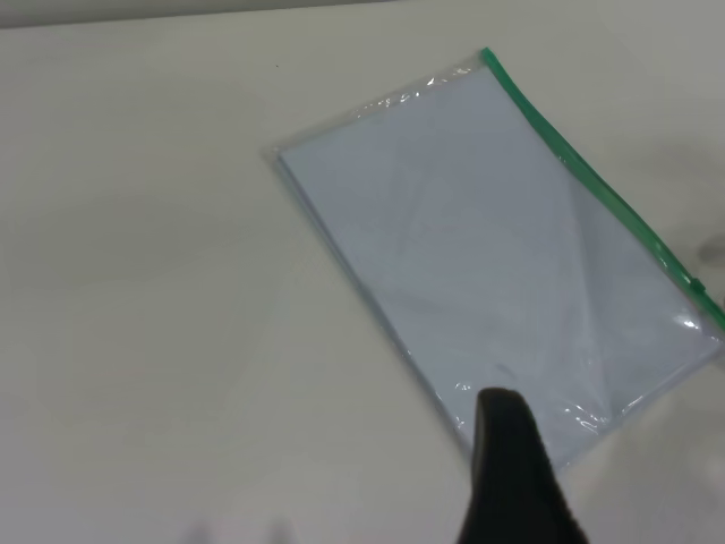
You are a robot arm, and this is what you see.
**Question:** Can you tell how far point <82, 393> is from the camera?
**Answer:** Around 44.1cm.

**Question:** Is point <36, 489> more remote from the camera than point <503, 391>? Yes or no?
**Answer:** No.

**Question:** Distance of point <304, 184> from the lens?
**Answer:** Around 53.5cm.

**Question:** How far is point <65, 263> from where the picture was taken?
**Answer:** Around 47.1cm.

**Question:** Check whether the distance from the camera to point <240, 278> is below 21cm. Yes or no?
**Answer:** No.

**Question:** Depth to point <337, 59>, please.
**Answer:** Around 59.1cm.

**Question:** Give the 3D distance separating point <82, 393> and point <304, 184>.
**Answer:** Around 21.7cm.

